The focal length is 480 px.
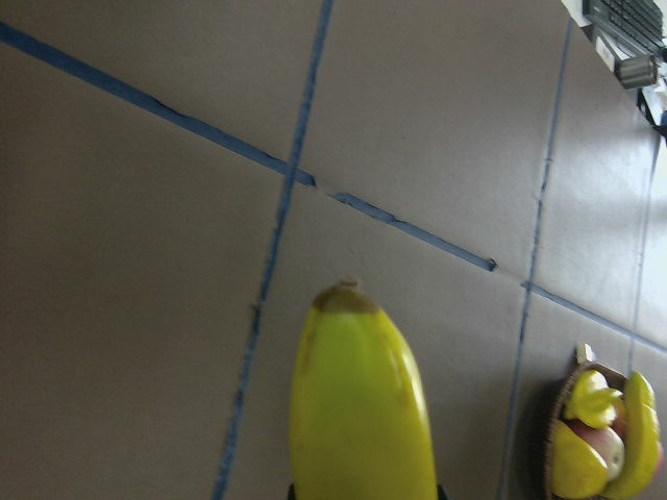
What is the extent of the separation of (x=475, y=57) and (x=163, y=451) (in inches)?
19.53

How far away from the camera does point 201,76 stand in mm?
334

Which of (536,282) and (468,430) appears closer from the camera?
(468,430)

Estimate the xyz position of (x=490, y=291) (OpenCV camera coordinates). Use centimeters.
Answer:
(18.5, 4.6, 57.6)

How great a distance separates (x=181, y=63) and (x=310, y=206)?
142 mm

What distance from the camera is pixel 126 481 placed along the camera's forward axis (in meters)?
0.309

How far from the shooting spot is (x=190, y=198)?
0.331 metres

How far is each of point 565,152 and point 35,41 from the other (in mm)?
653

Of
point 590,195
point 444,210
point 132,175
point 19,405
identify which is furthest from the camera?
point 590,195

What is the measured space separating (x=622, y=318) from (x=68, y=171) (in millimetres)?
888

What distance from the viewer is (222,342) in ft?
1.147

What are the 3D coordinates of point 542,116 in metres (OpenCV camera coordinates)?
(0.278, -0.182, 0.646)

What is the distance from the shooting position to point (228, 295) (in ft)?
1.154

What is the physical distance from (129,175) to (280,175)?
0.375ft

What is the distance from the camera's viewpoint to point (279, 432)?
1.260 feet

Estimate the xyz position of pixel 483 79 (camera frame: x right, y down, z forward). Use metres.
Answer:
(0.170, -0.198, 0.553)

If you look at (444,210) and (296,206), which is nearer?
(296,206)

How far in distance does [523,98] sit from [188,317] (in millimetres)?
501

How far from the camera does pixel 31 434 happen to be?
274 millimetres

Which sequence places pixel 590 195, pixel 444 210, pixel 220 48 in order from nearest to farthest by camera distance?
pixel 220 48 < pixel 444 210 < pixel 590 195

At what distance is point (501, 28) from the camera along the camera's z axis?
576 millimetres

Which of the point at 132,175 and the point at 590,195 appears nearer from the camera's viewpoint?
the point at 132,175

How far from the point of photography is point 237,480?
360 millimetres
